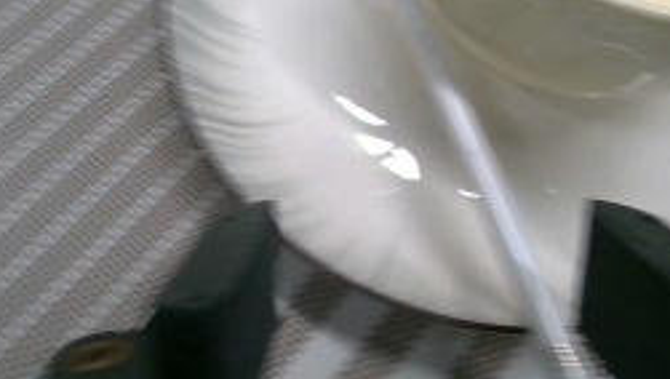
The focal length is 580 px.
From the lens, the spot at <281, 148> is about 6.4 in away.
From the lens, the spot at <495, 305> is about 5.3 in away.
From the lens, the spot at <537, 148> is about 6.5 in away.
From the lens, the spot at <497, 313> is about 5.2 in away.
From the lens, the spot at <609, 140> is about 6.5 in away.
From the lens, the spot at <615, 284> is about 3.3 in away.
